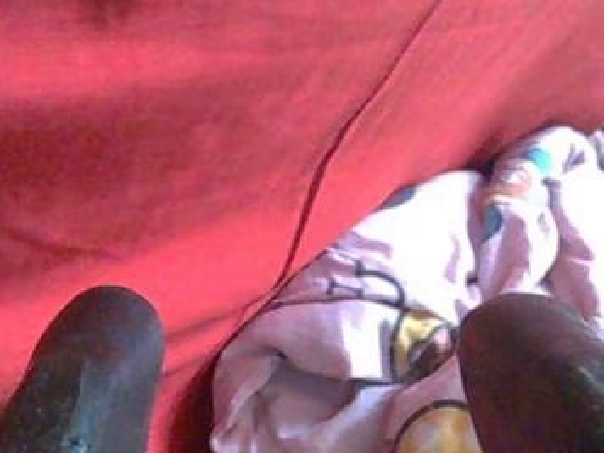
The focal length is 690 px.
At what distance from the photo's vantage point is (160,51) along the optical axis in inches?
5.05

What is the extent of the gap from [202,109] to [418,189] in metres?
0.33

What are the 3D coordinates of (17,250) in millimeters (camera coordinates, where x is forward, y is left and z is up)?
(142, 61, -5)

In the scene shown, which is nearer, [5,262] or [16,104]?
[16,104]

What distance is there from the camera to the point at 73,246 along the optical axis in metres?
0.16

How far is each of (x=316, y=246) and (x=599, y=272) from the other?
0.728 feet

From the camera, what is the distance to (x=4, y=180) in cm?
12.5

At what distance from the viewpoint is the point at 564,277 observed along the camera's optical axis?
1.414ft

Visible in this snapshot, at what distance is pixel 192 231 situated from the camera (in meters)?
0.19

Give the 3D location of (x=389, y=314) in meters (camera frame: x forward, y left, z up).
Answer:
(0.383, -0.048, -0.050)

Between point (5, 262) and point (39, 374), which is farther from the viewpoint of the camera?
point (5, 262)

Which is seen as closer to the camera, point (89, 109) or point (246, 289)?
point (89, 109)

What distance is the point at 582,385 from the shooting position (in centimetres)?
7.3

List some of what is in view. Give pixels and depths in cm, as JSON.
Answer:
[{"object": "red pillow", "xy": [139, 104], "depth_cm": 13.5}]

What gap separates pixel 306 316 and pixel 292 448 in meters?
0.07

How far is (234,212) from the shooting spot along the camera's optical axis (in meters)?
0.20

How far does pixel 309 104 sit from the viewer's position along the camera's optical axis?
0.608ft
